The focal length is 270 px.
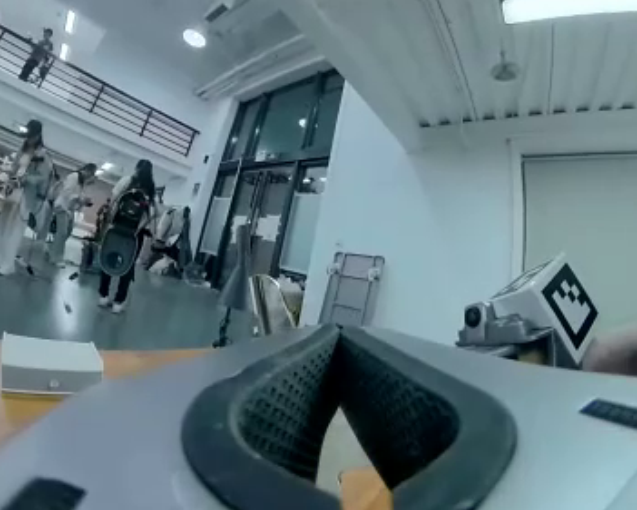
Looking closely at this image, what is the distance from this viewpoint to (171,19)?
10.864 feet

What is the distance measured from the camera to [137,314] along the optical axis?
2.691 m

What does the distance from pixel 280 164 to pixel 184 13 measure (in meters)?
3.133

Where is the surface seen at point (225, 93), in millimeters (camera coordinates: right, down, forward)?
(-2011, -3298, 4941)

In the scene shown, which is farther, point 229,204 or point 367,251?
point 229,204

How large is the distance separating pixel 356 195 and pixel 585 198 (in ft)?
8.390

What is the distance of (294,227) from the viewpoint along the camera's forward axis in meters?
4.058

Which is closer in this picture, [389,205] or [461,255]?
[461,255]

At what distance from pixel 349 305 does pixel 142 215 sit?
231.7 centimetres

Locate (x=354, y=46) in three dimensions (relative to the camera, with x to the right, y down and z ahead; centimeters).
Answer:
(25.7, -152.9, 163.0)

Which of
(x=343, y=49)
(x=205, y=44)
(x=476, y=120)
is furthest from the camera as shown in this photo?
(x=205, y=44)

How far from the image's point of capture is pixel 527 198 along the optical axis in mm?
2310

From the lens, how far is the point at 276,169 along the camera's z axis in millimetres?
4415

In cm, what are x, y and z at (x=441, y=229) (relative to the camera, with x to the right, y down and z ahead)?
(129.2, -23.5, 270.8)

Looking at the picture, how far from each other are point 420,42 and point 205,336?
130.70 inches

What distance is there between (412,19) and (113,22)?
220.15 inches

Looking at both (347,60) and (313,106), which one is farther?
(313,106)

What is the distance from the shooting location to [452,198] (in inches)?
105.27

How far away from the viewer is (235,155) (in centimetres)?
504.8

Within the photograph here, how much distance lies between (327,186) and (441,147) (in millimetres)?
1563

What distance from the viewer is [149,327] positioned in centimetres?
252.5

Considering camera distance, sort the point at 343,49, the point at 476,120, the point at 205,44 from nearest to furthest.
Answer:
the point at 343,49 → the point at 476,120 → the point at 205,44

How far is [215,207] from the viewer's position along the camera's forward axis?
17.171ft
